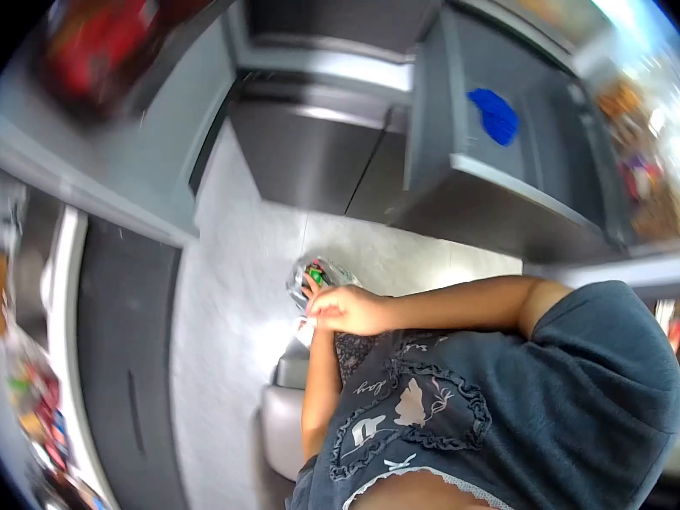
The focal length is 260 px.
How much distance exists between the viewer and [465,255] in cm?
139.4

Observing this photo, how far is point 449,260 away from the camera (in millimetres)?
1371

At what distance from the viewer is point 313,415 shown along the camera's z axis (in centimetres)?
36.2

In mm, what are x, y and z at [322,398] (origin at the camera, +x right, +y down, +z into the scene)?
(-31, 235, 382)

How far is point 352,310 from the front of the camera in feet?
1.10

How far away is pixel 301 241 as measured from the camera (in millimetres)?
1323

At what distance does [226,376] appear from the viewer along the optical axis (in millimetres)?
1261

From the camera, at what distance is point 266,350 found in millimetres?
1316

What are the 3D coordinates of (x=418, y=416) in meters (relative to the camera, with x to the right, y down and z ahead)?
(0.079, 0.165, 0.221)

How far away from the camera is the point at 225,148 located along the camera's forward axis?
1.24m

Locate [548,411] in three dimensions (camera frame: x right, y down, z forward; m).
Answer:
(0.131, 0.098, 0.102)

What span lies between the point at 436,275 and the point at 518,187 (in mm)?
1178

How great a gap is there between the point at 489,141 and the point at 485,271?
104.6 cm

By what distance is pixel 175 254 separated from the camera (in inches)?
45.60
